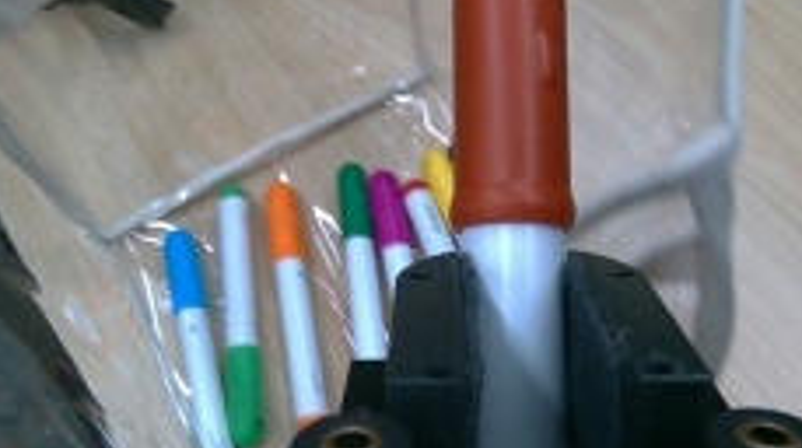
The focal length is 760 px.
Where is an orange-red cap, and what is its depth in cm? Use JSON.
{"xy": [509, 96], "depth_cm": 12.6}
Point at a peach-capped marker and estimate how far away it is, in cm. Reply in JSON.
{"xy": [285, 215], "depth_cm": 38.5}
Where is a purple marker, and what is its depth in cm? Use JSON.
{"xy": [393, 222], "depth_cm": 37.8}
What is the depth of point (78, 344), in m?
0.37
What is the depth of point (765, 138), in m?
0.41
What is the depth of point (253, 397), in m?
0.35
